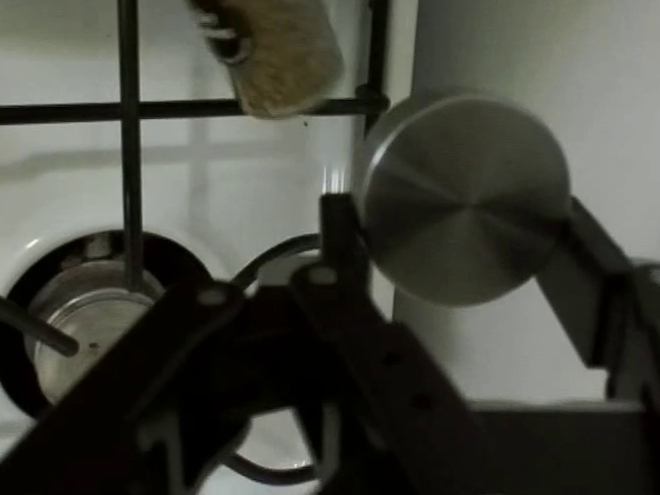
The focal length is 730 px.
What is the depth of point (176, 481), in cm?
9.9
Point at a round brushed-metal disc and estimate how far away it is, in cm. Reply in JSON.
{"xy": [467, 195], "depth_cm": 15.1}
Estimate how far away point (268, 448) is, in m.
0.38
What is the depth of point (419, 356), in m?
0.10
